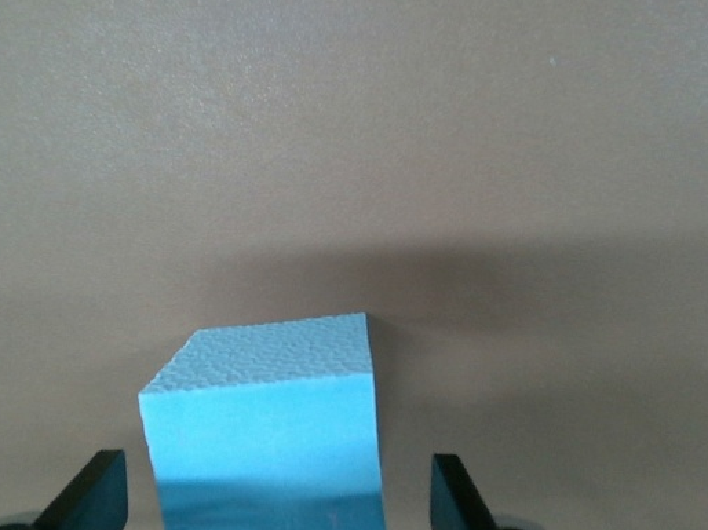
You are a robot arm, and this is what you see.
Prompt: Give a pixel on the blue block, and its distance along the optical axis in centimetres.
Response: (267, 492), 13 cm

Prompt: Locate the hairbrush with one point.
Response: Hairbrush not visible.

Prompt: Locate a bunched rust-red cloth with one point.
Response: Not in view.

